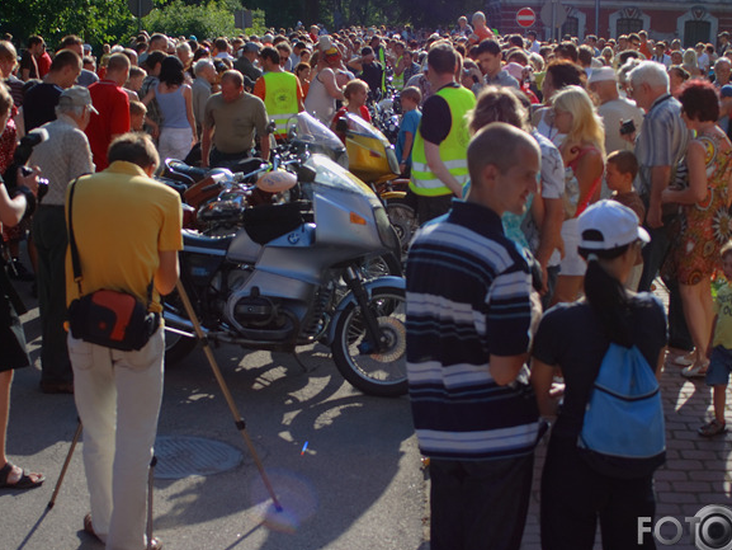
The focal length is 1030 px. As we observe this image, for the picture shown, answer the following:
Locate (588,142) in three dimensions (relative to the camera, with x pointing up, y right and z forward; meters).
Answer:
(0.77, 1.29, 5.99)

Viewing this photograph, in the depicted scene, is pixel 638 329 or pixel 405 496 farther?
pixel 405 496

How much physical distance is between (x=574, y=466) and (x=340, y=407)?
10.6 feet

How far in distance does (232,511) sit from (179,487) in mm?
419

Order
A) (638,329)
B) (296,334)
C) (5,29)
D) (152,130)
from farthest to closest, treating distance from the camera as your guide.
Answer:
1. (5,29)
2. (152,130)
3. (296,334)
4. (638,329)

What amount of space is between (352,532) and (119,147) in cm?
209

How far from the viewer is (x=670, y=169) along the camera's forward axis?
267 inches

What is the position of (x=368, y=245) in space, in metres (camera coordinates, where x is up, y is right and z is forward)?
(0.19, 0.02, 6.66)

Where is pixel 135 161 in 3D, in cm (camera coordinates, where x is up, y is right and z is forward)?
(48, -99, 440)

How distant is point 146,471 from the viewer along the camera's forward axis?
443cm

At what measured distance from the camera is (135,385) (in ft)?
14.4

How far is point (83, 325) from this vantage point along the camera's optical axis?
426 centimetres

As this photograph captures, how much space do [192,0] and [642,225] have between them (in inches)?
1881

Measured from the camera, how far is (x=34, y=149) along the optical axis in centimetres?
658

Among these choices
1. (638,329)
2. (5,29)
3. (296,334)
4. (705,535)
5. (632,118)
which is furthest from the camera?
(5,29)

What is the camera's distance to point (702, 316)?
695cm

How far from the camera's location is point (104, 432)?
15.1ft

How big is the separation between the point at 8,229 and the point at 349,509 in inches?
188

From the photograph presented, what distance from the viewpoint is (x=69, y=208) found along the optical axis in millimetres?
4330

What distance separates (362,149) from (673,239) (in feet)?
13.8

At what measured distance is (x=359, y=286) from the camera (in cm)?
656

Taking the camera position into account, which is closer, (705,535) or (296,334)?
(705,535)

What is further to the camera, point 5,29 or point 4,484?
point 5,29
